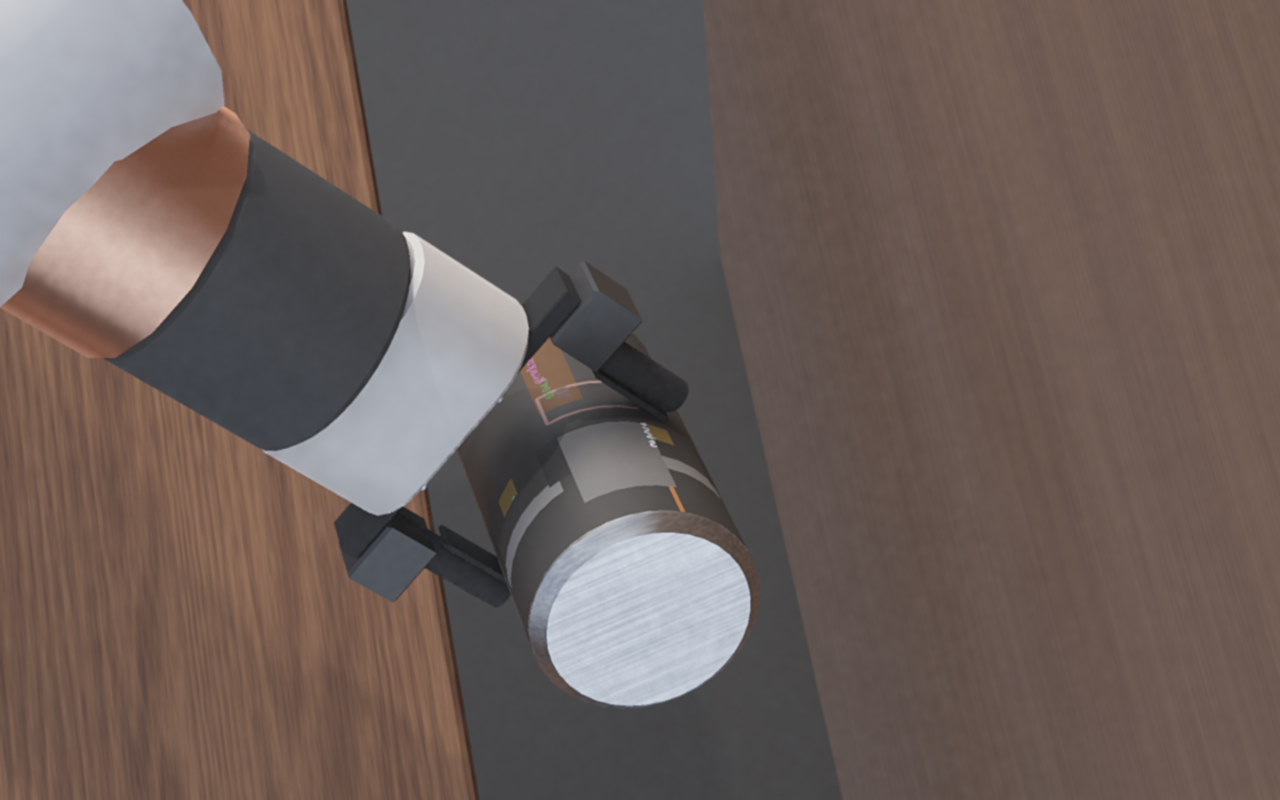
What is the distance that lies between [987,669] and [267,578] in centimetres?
26.8

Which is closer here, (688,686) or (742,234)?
(688,686)

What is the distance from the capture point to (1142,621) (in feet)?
2.432

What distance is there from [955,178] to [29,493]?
342mm

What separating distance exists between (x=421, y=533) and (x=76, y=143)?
0.180 metres

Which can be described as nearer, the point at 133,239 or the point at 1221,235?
the point at 1221,235

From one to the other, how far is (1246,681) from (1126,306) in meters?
0.100

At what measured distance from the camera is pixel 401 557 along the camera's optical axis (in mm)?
827

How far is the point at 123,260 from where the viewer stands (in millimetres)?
725

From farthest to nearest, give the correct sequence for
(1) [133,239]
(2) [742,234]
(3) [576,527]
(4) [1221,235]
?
(2) [742,234], (3) [576,527], (1) [133,239], (4) [1221,235]

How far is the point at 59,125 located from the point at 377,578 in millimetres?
188

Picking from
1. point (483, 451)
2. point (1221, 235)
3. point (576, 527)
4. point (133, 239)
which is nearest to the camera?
point (1221, 235)

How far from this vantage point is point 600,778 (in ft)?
6.310

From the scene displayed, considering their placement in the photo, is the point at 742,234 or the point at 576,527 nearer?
the point at 576,527

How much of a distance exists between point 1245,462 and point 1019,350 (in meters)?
0.259

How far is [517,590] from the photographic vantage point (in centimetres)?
80.3

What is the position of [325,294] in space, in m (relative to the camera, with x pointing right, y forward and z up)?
(-0.082, 0.753, 0.028)

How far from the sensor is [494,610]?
1.980 m

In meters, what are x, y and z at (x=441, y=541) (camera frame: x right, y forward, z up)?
(-0.058, 0.837, -0.041)

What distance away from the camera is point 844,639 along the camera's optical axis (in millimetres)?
1656

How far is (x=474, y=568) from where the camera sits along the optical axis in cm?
84.3

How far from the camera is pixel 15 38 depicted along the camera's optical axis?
689 millimetres

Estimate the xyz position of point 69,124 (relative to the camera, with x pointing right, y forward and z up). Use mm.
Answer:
(-138, 699, 67)
